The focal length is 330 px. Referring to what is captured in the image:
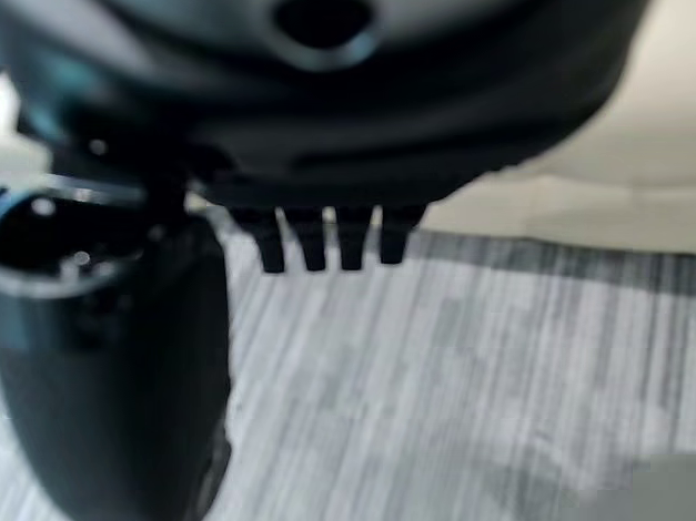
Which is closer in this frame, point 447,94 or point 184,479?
point 447,94

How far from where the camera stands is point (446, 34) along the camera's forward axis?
0.044 m

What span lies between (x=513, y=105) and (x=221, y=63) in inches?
1.71

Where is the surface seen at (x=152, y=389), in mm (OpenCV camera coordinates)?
(-38, 25, 64)

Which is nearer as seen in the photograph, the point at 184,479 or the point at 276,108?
the point at 276,108

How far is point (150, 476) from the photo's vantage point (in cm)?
7.0

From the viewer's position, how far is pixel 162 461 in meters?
0.072

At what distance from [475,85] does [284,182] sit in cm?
3.6

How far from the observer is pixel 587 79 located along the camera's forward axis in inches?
2.17

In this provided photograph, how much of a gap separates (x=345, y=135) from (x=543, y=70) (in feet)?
0.098

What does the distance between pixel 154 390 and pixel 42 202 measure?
38 millimetres

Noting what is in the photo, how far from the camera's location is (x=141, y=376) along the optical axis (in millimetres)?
61

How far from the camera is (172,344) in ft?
0.212

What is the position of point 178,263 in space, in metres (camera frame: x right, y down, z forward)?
(-0.032, 0.001, 0.062)

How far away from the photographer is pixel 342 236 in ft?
0.392

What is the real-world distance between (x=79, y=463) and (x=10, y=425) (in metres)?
0.015

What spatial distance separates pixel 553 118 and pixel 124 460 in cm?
10.2

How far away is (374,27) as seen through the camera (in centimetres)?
4.4

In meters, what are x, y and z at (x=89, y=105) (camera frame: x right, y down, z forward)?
(-0.037, -0.022, 0.048)

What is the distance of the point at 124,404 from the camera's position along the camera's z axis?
61mm
